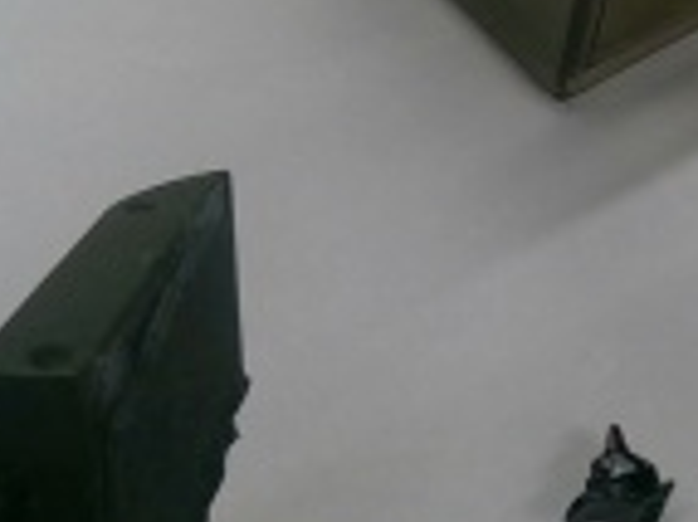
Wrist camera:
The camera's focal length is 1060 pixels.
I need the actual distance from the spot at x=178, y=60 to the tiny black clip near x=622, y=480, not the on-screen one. 0.116 m
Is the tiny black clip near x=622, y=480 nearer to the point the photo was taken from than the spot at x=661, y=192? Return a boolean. true
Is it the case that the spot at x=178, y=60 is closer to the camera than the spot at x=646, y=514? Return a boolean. false
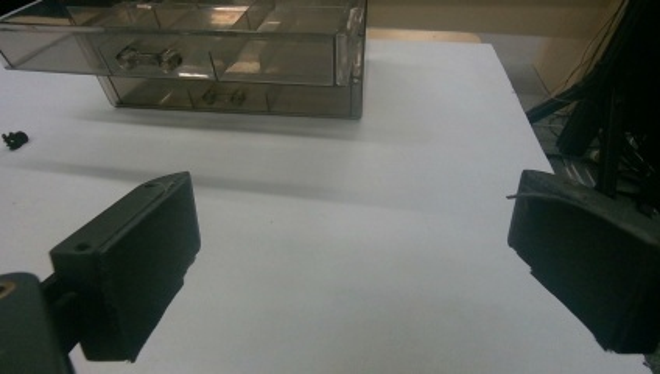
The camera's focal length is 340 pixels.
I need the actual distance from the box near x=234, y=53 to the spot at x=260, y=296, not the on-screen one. 0.133 m
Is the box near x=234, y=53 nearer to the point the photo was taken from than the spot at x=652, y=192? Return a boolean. true
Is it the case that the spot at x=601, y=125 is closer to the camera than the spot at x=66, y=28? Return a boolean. false
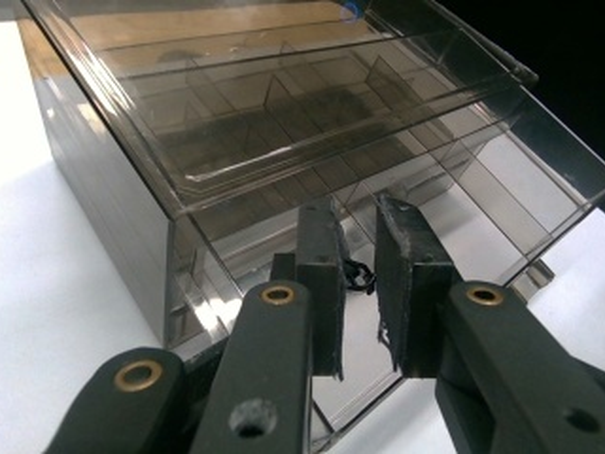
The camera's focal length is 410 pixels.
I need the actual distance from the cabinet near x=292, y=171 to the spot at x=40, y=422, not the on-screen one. 0.140 m
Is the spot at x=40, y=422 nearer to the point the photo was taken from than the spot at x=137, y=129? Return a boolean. false
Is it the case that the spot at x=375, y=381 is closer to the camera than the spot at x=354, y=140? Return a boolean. false
